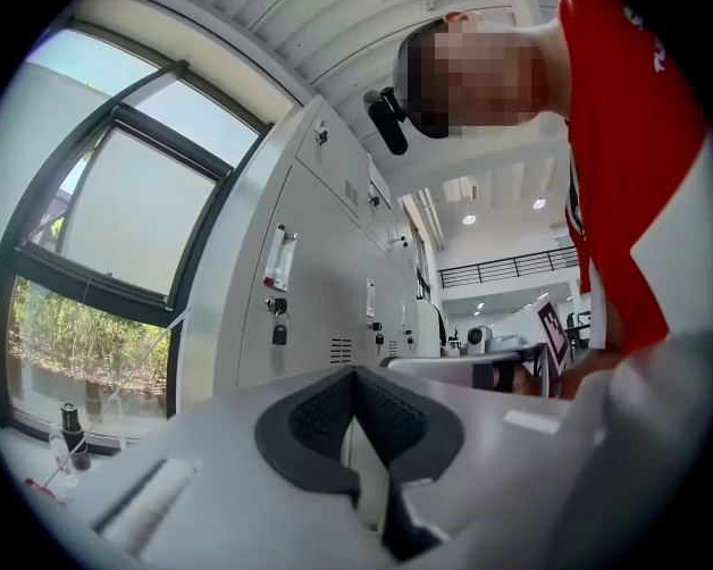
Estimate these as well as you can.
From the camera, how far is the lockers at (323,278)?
~0.330 m
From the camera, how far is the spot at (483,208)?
~5.100 m
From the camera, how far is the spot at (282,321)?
~0.246 m
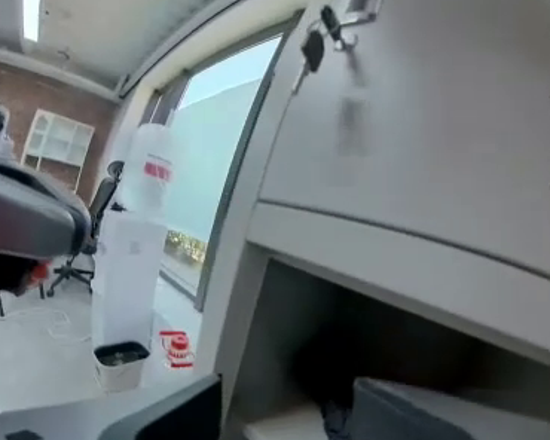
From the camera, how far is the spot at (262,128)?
~0.184 m
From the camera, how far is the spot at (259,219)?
~0.163 m
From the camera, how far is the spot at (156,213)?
~1.146 m
